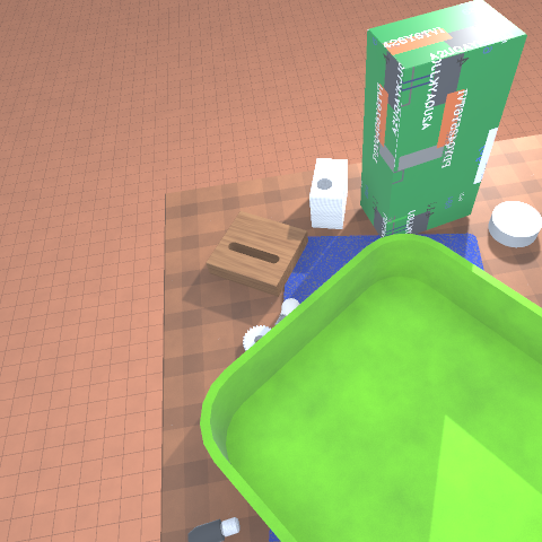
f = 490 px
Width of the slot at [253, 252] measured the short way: 12 mm
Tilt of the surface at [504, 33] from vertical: 90°
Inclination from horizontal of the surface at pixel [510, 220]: 0°
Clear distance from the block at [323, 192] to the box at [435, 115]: 18 mm
